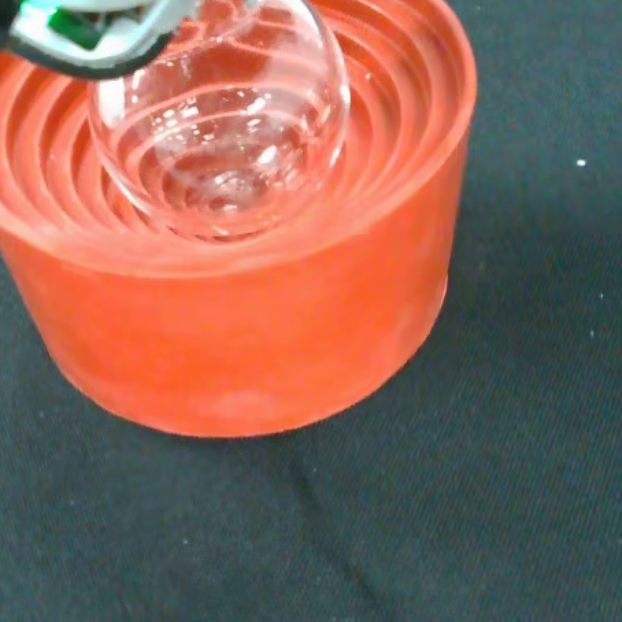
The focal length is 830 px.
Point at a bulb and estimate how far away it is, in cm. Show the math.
Pixel: (218, 139)
Opposite edges: (133, 203), (331, 31)
Size in pixels = sqrt((331 - 133)^2 + (203 - 31)^2) = 262 px
Real size: about 4.6 cm
Distance from the camera = focal length * real size / size in pixels = 830 * 4.6 / 262 = 14.6 cm
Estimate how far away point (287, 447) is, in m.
0.16
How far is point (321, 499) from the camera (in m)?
0.16
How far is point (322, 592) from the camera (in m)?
0.15
